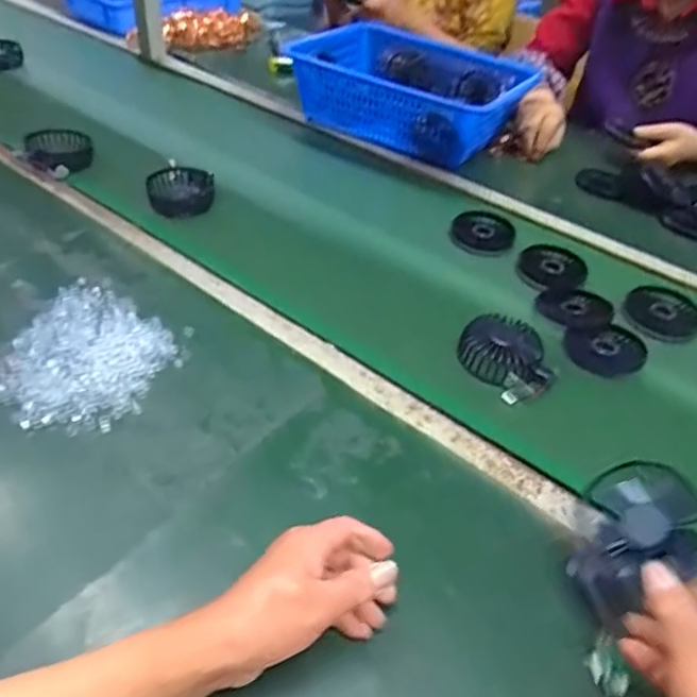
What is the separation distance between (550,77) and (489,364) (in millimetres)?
740

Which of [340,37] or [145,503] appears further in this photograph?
[340,37]

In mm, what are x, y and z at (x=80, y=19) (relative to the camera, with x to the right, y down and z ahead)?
(-590, -723, 1316)

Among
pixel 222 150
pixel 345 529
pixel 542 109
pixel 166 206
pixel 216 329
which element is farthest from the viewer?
pixel 222 150

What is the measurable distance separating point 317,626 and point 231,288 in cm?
41.6

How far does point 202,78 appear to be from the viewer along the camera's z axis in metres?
1.18

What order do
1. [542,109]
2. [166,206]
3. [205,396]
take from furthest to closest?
[542,109], [166,206], [205,396]

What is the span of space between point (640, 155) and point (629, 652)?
2.720ft

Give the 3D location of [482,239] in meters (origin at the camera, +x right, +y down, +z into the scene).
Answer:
(0.180, -0.146, 0.803)

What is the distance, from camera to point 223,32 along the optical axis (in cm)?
127.0

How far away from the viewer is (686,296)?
729 millimetres

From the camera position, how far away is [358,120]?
997 mm

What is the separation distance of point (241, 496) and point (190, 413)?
10.2cm

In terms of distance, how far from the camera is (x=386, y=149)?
39.14 inches

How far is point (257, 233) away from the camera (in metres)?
0.80

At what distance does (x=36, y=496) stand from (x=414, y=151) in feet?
2.42

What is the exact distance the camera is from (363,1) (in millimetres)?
1196

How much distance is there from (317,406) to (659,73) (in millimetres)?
912

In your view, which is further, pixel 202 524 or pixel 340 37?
pixel 340 37

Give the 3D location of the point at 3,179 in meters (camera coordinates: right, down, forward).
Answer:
(-0.463, -0.228, 0.805)

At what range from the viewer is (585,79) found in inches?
44.97

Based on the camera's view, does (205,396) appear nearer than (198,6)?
Yes

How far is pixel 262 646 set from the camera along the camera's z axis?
0.34 m
